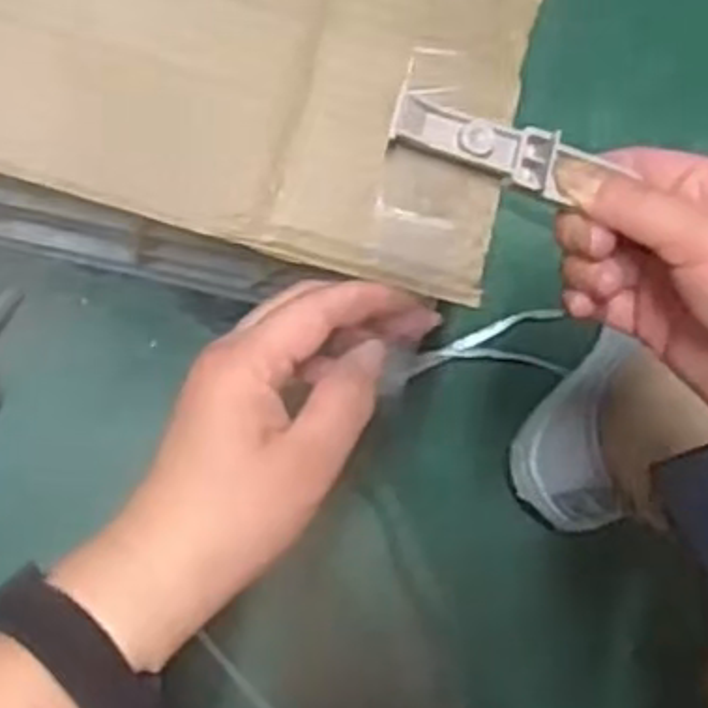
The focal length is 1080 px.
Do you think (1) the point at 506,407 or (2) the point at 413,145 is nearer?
(2) the point at 413,145

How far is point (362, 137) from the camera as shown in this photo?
0.385 m

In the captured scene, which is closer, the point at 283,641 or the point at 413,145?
the point at 413,145

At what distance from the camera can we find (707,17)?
757 mm

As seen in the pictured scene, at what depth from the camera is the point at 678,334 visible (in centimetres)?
41.3

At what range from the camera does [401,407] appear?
0.698 meters

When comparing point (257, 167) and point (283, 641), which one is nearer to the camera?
point (257, 167)

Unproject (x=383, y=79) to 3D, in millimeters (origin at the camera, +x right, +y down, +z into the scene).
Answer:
(11, -100, 390)

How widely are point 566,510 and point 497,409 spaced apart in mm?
72

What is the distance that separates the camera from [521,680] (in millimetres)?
713

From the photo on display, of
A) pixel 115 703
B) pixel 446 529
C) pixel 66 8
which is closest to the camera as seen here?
pixel 66 8

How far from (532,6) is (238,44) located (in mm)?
110

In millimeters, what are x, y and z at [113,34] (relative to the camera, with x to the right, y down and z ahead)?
(-86, -114, 371)

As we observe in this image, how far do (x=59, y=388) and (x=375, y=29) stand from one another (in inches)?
14.38

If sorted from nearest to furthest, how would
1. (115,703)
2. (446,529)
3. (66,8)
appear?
(66,8) → (115,703) → (446,529)

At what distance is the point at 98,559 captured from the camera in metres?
0.345

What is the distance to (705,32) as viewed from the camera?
2.480 ft

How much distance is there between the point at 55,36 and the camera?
0.367 metres

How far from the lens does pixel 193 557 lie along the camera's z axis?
13.85 inches

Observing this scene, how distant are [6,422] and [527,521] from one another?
327 mm

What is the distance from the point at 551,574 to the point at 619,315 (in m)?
0.329

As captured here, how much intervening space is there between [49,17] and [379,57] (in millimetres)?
121

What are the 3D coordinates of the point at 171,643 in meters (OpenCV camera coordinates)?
(-0.058, 0.089, 0.347)
